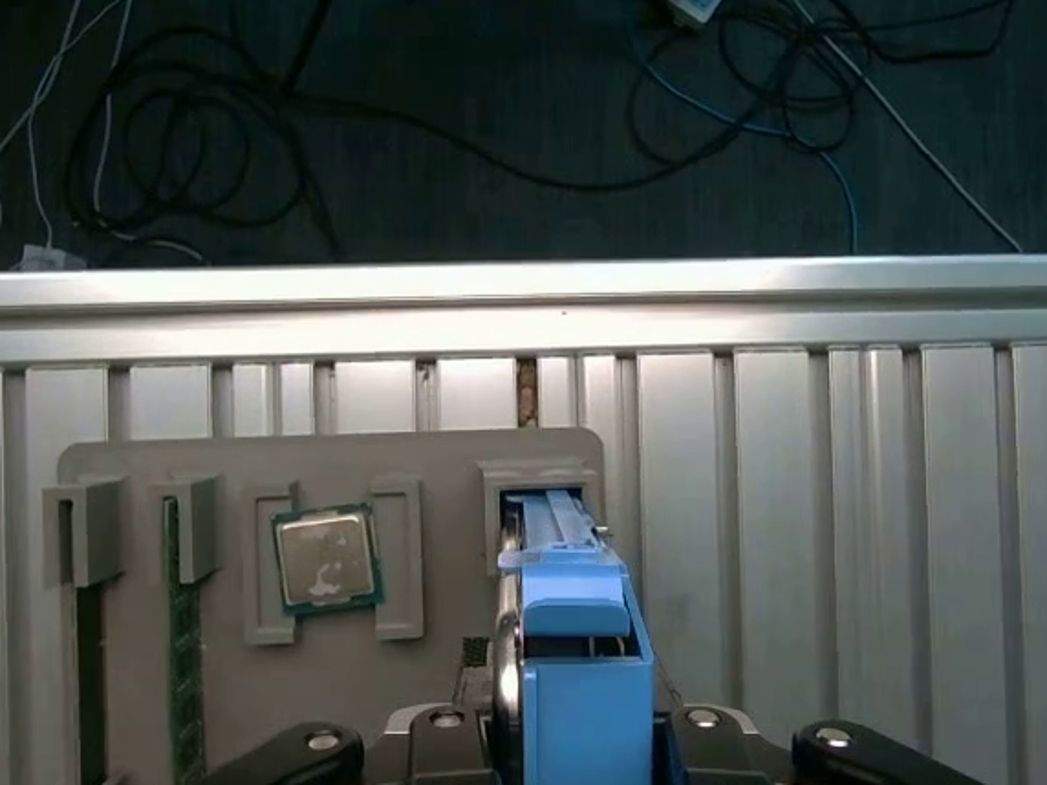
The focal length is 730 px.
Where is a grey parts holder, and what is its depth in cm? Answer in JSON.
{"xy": [348, 666], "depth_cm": 27.3}
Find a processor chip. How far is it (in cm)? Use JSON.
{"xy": [328, 566], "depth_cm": 26.3}
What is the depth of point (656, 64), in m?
1.180
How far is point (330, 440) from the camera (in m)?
0.277
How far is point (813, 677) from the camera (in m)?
0.294
